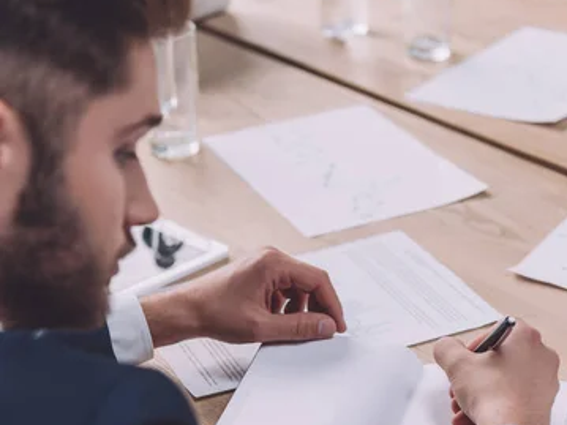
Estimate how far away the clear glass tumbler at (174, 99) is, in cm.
160.9
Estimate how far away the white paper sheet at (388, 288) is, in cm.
128.6
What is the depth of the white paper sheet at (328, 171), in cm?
155.5
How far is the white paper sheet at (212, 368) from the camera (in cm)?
119.6
